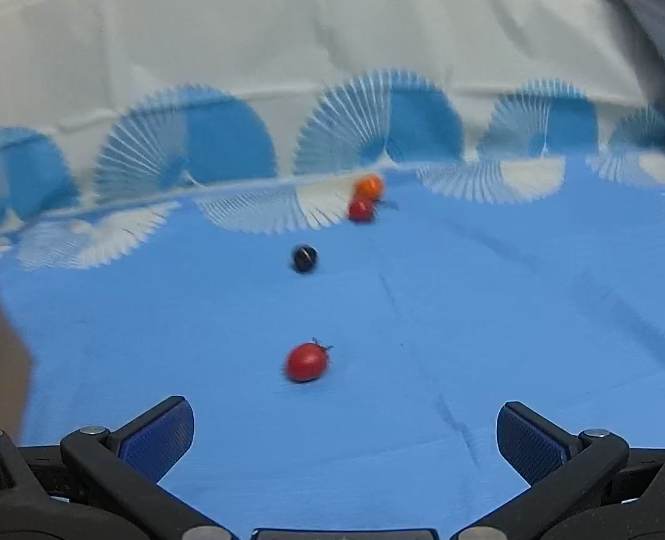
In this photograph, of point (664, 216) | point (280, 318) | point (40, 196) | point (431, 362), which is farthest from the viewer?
point (40, 196)

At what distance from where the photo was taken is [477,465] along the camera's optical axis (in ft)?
0.954

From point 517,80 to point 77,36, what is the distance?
690 millimetres

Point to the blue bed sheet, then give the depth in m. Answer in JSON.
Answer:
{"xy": [539, 342], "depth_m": 0.384}

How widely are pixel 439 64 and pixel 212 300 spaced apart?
19.39 inches

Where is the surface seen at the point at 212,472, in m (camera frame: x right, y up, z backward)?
(-0.087, -0.143, -0.304)

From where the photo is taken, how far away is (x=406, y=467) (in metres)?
0.298

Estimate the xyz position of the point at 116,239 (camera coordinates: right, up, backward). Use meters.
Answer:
(-0.293, 0.043, -0.586)

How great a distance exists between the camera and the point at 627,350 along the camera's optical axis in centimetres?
36.0

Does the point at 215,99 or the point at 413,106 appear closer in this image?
the point at 215,99

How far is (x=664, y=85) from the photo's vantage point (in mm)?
722

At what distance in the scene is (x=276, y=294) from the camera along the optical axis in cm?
47.4

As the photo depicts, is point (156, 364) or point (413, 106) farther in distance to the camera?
point (413, 106)

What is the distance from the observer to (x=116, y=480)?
0.226 feet

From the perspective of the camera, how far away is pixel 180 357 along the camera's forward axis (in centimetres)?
40.6

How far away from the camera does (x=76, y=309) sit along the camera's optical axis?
479 mm

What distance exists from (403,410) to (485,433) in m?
0.065

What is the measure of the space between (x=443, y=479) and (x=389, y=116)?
0.545 meters
